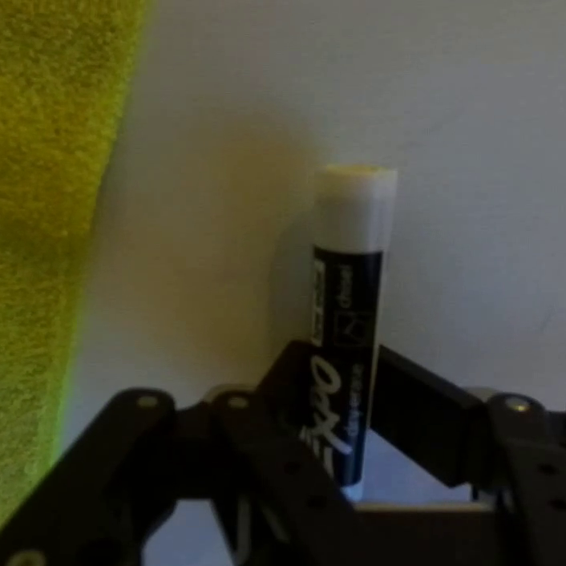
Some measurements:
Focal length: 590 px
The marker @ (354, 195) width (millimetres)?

15

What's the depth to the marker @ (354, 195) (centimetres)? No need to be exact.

13

